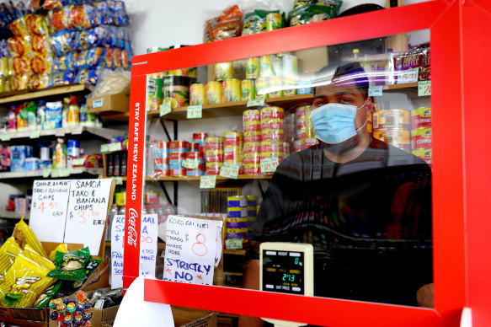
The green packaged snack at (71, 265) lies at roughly 2.66 m from the camera.
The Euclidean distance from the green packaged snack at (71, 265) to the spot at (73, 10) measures 2.25 m.
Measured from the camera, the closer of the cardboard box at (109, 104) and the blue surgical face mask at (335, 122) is the blue surgical face mask.
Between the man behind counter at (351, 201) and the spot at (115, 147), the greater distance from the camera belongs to the spot at (115, 147).
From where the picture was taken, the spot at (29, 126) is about 4.56 m away.
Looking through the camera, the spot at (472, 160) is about 1.56 m away.
